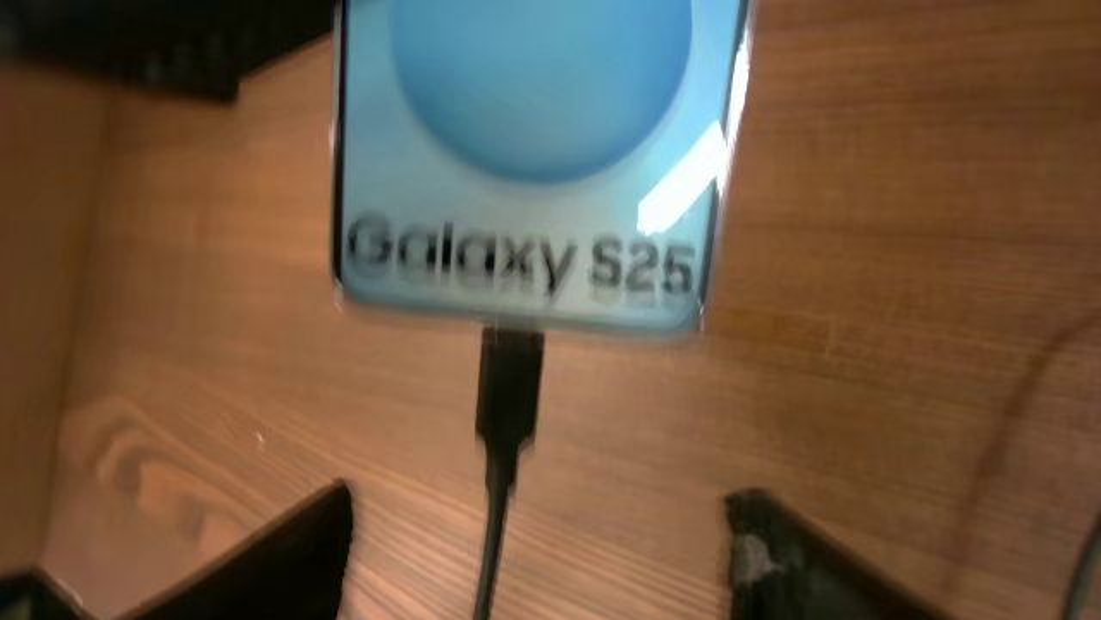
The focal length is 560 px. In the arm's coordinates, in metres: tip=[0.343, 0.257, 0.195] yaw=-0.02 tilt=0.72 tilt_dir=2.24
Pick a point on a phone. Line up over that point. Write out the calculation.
Phone: at (541, 114)
Where the gripper would land: (751, 420)
Error right in the image ≈ 0.000 m
Error up in the image ≈ 0.069 m
Image right, in the arm's axes = (cos(yaw), sin(yaw)) = (cos(-0.02), sin(-0.02)) = (1.000, -0.020)
Image up, in the arm's axes = (-sin(yaw), cos(yaw)) = (0.020, 1.000)
Move = error right × image right + error up × image up = 0.000 × (1.000, -0.020) + 0.069 × (0.020, 1.000) = (0.001, 0.069) m
New position = tip + move = (0.343, 0.257) + (0.001, 0.069) = (0.344, 0.326) m
Distance to move = √(0.001² + 0.069²) = 0.069 m
Lined up before the move (within 0.02 m)? 0.069 ≥ 0.02, so no
